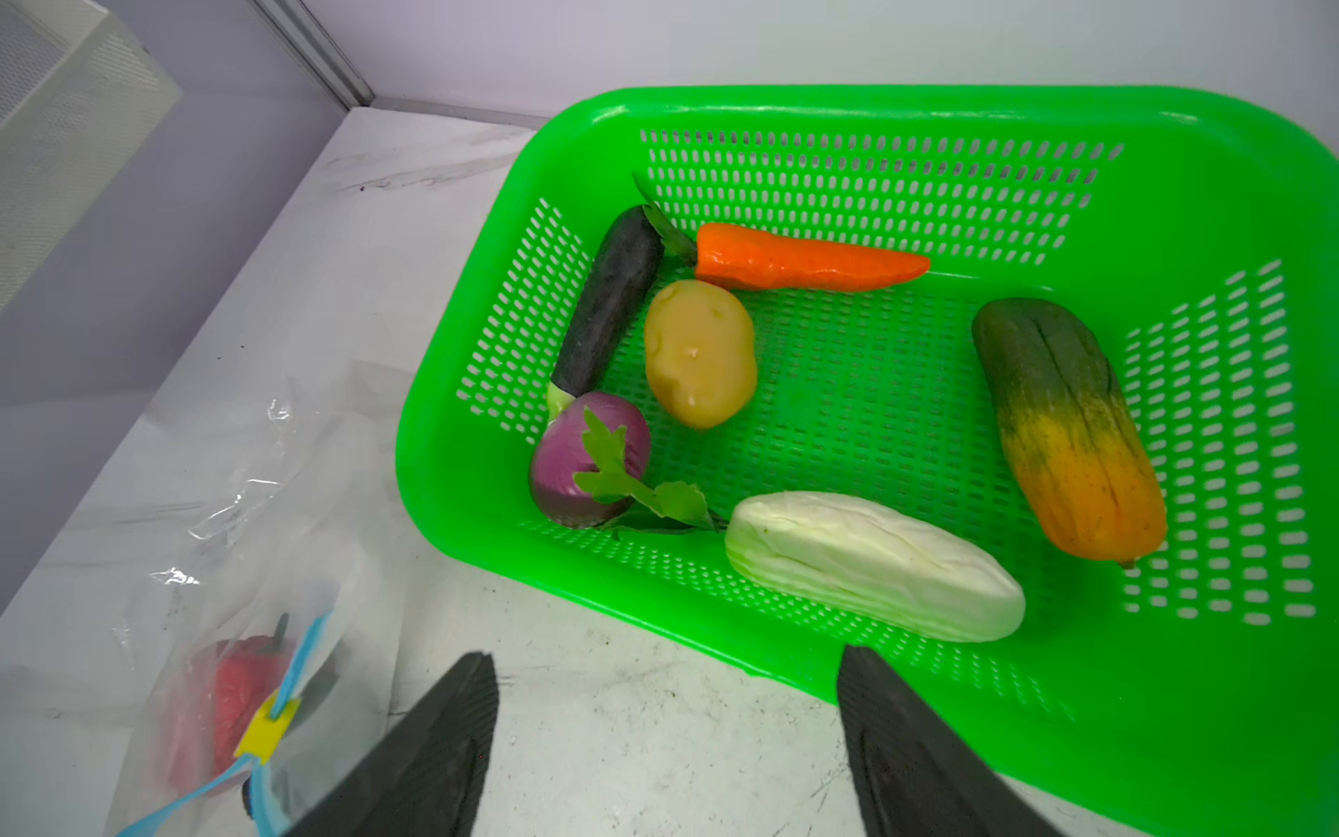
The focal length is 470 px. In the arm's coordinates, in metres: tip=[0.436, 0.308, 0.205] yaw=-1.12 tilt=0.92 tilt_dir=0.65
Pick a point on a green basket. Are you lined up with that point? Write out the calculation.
Green basket: at (905, 109)
Spot straight below the gripper: (713, 654)
Gap right in the picture ≈ 0.108 m
Gap up in the picture ≈ 0.229 m
Picture right, in the arm's axes = (cos(yaw), sin(yaw)) = (cos(-1.12), sin(-1.12)) = (0.436, -0.900)
Picture up, in the arm's axes = (-sin(yaw), cos(yaw)) = (0.900, 0.436)
Move = gap right * picture right + gap up * picture up = 0.108 * (0.436, -0.900) + 0.229 * (0.900, 0.436) = (0.253, 0.003) m
Goal = tip + move = (0.436, 0.308) + (0.253, 0.003) = (0.689, 0.311) m
Distance to move = sqrt(0.253^2 + 0.003^2) = 0.253 m
Lined up (within 0.02 m)? 0.253 >= 0.02, so no
